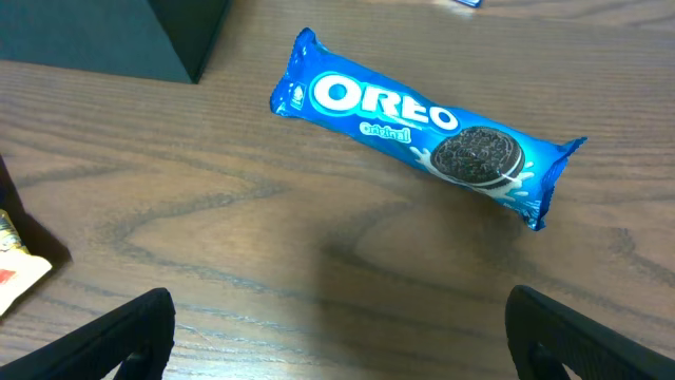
* **3D distance between the spot at (x=364, y=38) and the spot at (x=248, y=236):** 18.0 cm
* **3D distance between the spot at (x=615, y=137) and the blue Oreo pack at (x=423, y=120):** 15.3 cm
* **3D distance between the spot at (x=349, y=69) and the spot at (x=406, y=54):** 8.2 cm
* **3D distance between the spot at (x=45, y=42) and the spot at (x=423, y=356):** 31.7 cm
* **the spot at (x=45, y=42) or the blue Oreo pack at (x=423, y=120) farther away:** the spot at (x=45, y=42)
